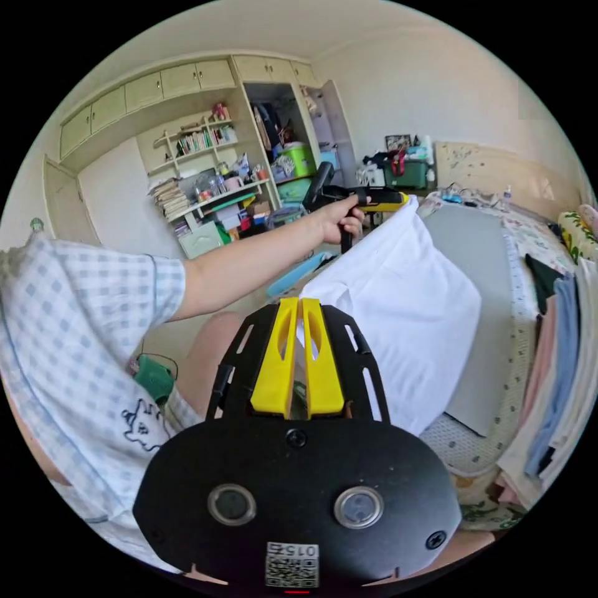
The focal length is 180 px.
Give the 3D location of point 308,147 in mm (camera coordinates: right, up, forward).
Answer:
(153, 3012, 2588)

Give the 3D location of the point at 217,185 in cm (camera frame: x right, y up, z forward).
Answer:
(-131.8, 186.9, 221.6)

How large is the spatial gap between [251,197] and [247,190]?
257 mm

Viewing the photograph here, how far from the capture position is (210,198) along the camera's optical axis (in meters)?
2.293

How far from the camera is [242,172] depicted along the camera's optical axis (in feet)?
8.574

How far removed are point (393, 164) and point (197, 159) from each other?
11.199ft

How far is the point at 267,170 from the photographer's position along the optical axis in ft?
8.081

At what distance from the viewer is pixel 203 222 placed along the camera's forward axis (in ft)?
8.238

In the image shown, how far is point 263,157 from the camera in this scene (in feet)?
7.645

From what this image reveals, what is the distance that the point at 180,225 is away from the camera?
226.0cm

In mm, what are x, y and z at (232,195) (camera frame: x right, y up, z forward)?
(-1161, 1843, 2539)

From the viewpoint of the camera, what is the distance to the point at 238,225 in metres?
3.017

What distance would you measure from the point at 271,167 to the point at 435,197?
8.916ft

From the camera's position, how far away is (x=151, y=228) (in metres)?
2.336

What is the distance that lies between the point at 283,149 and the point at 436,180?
277.4 cm

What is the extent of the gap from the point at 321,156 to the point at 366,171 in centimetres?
119.3

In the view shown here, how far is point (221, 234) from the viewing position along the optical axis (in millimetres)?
2712

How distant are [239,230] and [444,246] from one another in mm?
3311
